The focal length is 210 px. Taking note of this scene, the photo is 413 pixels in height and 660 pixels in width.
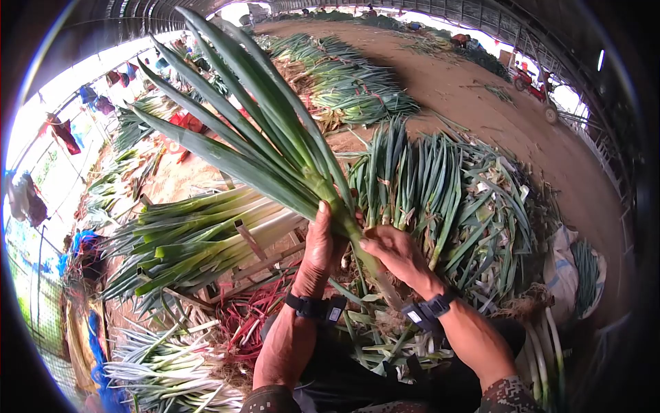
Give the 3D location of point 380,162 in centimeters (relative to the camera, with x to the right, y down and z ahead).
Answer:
(26.3, -20.8, 100.1)

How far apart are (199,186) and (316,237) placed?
4.025 ft

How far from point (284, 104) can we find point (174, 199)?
4.373ft

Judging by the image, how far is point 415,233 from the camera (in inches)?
32.83

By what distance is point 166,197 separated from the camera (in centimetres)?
120.6

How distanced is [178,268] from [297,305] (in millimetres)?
428

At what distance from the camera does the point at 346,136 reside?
141.5cm

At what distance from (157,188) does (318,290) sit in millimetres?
1608

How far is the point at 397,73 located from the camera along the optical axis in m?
2.322

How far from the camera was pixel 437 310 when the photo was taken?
0.269m

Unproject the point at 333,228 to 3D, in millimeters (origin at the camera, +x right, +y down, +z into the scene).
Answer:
(10, 37, 343)

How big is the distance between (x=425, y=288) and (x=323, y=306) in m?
0.175

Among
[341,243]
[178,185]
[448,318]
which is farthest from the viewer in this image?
[178,185]

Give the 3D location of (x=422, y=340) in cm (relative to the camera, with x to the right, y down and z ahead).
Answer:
(36.2, 51.1, 61.8)

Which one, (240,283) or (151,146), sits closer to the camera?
(240,283)

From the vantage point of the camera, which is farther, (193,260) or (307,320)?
(193,260)

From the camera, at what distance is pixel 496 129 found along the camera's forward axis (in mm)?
1635

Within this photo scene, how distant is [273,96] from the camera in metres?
0.295

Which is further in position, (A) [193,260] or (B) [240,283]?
(B) [240,283]

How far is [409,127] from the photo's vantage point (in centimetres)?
152.6

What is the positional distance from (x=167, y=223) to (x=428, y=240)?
3.351 ft

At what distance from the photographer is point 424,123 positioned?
1.587 m

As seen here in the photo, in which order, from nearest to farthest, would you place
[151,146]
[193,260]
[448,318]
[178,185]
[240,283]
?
[448,318] → [193,260] → [240,283] → [178,185] → [151,146]
